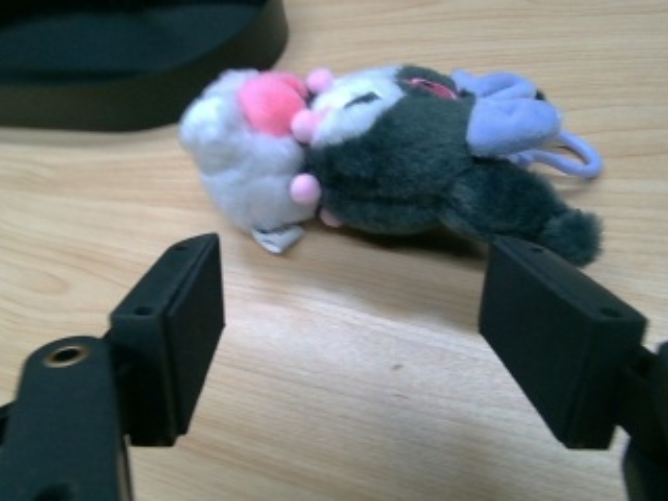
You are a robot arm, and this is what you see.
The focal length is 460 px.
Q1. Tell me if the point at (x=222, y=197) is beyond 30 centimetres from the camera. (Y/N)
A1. N.

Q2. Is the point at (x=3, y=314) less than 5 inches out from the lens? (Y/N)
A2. N.

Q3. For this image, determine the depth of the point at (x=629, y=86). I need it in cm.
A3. 19.9 centimetres.

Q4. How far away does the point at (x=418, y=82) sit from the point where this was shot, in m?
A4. 0.145 metres.

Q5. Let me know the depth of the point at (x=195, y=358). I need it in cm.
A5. 8.1 centimetres.

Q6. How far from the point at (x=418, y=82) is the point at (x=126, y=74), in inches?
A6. 8.5 inches.

